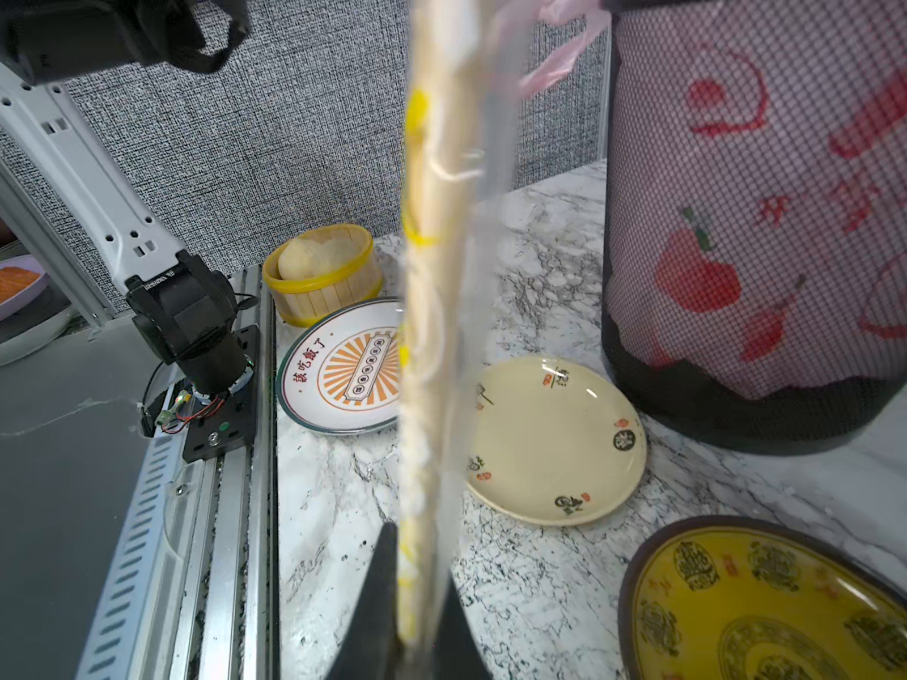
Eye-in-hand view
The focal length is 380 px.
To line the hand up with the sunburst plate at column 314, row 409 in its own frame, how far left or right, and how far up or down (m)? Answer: left by 0.102 m, then down by 0.159 m
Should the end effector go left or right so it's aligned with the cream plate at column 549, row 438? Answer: right
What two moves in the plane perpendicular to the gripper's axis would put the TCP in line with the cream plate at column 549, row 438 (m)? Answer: right by 0.116 m, then down by 0.131 m
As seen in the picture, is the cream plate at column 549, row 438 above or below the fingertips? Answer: above
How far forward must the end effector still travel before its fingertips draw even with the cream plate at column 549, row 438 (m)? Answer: 0.187 m
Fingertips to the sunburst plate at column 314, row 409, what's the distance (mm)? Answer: 319 mm
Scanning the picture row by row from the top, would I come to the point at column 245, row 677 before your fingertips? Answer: no
